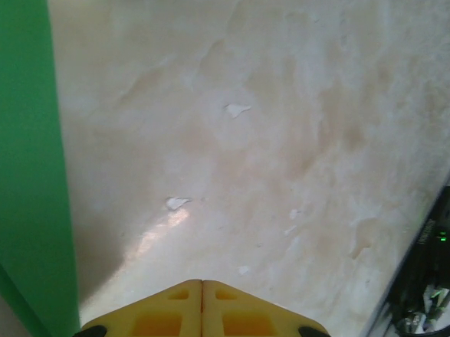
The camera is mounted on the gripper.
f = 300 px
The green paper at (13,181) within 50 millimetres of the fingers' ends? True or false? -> false
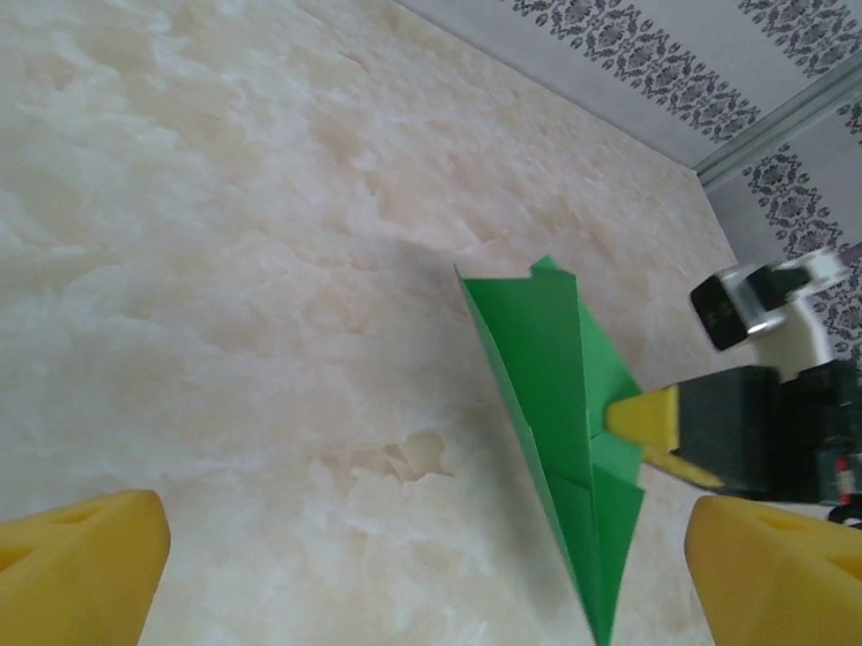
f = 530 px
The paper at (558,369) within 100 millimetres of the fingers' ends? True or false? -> false
